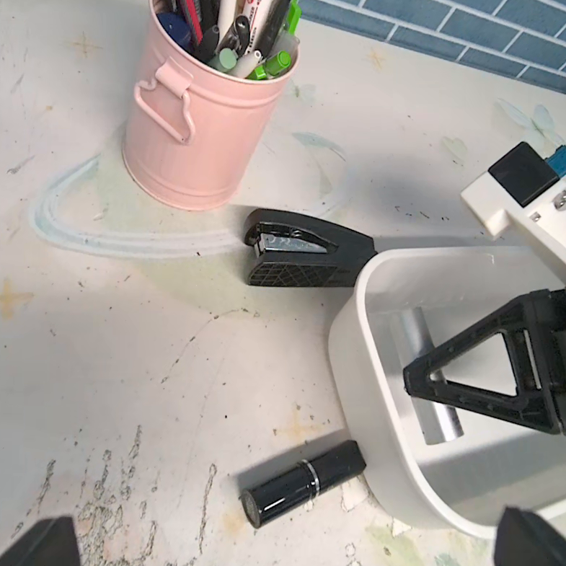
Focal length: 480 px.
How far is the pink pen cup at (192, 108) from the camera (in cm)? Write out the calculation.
Physical size ≈ 8.2 cm
Endpoints: (137, 82), (259, 139)
Size in pixels = √((259 − 137)² + (139 − 82)²) = 135 px
Depth = focal length × physical size ÷ size in pixels = 480 × 8.2 ÷ 135 = 29.2 cm
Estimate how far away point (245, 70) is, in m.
0.26
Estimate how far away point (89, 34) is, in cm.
40.3
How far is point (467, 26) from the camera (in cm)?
65.0
